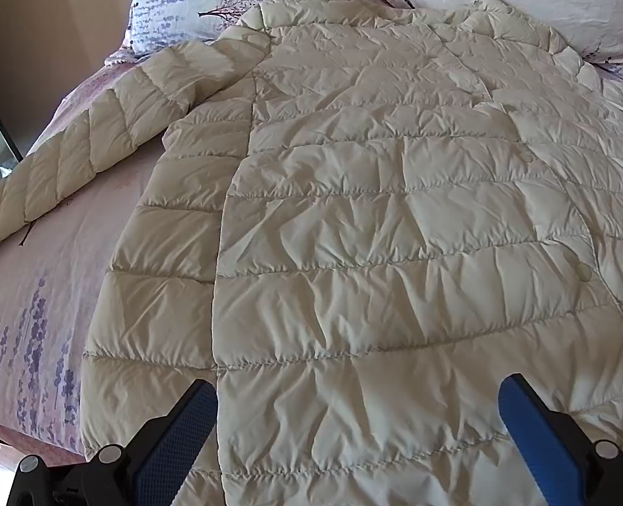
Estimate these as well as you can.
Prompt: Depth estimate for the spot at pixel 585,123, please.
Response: 0.23m.

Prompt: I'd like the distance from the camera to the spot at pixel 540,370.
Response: 0.11m.

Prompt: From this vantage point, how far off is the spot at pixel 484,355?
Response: 0.12m.

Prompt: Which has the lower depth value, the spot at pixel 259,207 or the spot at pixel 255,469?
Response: The spot at pixel 255,469.

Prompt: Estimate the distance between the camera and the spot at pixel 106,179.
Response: 0.27m.

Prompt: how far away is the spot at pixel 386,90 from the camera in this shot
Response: 0.25m.

